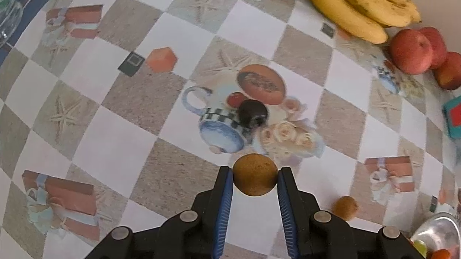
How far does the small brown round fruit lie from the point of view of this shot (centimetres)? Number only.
12.2
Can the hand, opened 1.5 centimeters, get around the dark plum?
no
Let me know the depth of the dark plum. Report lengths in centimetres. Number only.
19.9
